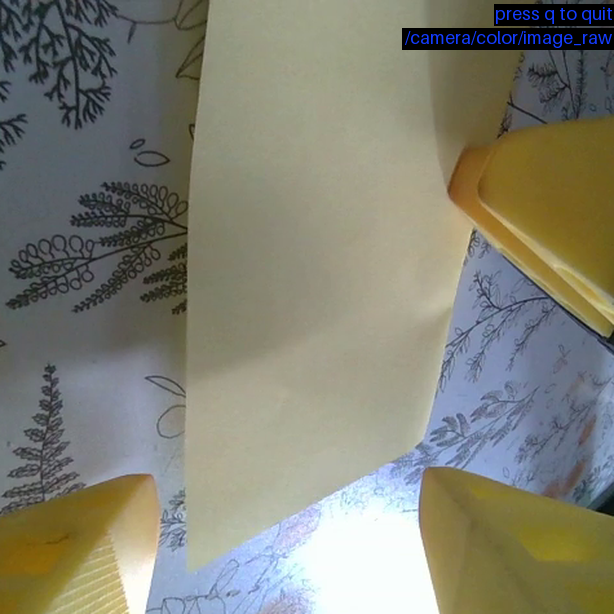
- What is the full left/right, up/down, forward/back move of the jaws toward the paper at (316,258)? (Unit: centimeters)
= right by 0.6, up by 3.2, forward by 4.1
